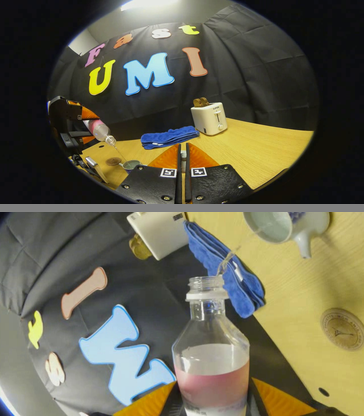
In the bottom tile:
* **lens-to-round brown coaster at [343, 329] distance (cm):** 16.8
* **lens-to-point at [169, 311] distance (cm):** 54.1
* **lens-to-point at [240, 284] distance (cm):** 41.7
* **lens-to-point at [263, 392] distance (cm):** 9.6
